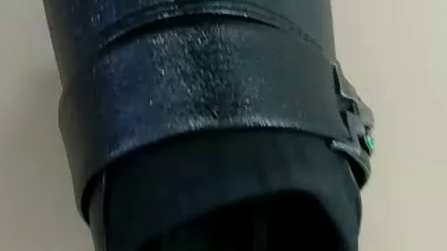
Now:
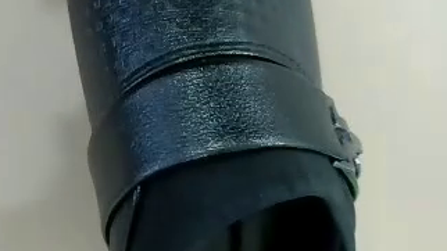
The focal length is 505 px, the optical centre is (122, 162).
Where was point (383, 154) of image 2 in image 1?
[439, 103]
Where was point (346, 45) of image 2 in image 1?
out of view
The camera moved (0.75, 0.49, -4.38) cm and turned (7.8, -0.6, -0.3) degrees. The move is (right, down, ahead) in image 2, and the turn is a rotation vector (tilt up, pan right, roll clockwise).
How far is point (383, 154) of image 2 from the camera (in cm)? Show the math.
In image 1: (439, 103)
Lens distortion: too large to triangulate
Depth by eye ≈ 23.3 cm
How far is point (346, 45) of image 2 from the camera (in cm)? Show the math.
In image 1: out of view, so can't triangulate
Depth by eye ≈ 21.7 cm
